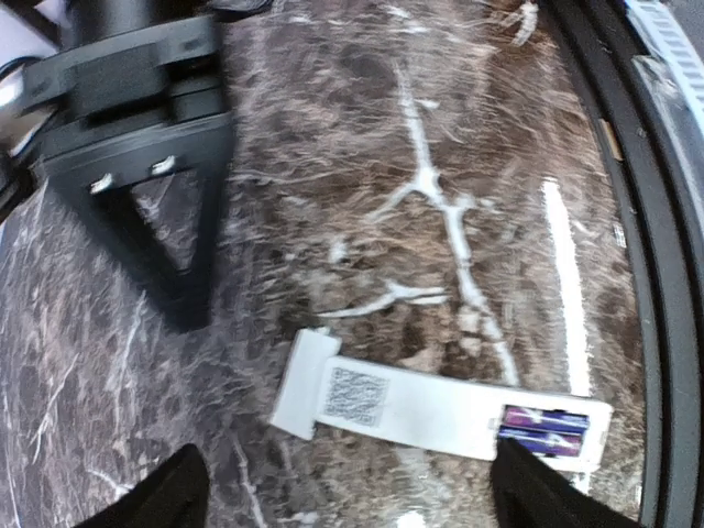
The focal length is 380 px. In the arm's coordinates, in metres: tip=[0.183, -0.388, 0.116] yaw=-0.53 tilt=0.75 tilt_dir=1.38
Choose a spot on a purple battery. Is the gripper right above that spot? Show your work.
Purple battery: pixel (517, 417)
Going straight down, the gripper lands at: (401, 423)
Gap right in the image: about 0.056 m
Gap up in the image: about 0.000 m
Image right, in the arm's axes = (cos(yaw), sin(yaw)) = (cos(-0.53), sin(-0.53)) = (0.863, -0.506)
Image up, in the arm's axes = (-sin(yaw), cos(yaw)) = (0.506, 0.863)
Move = gap right * image right + gap up * image up = 0.056 * (0.863, -0.506) + 0.000 * (0.506, 0.863) = (0.048, -0.028) m
New position = tip + move = (0.183, -0.388) + (0.048, -0.028) = (0.231, -0.416) m
Length of the move = sqrt(0.048^2 + (-0.028)^2) = 0.056 m
Lined up (within 0.02 m)? 0.056 >= 0.02, so no
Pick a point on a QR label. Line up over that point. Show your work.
QR label: pixel (355, 395)
Going straight down, the gripper lands at: (401, 423)
Gap right in the image: about -0.022 m
Gap up in the image: about 0.015 m
Image right, in the arm's axes = (cos(yaw), sin(yaw)) = (cos(-0.53), sin(-0.53)) = (0.863, -0.506)
Image up, in the arm's axes = (-sin(yaw), cos(yaw)) = (0.506, 0.863)
Move = gap right * image right + gap up * image up = -0.022 * (0.863, -0.506) + 0.015 * (0.506, 0.863) = (-0.011, 0.024) m
New position = tip + move = (0.183, -0.388) + (-0.011, 0.024) = (0.172, -0.364) m
Length of the move = sqrt((-0.011)^2 + 0.024^2) = 0.026 m
Lined up before moving (within 0.02 m)? 0.026 >= 0.02, so no
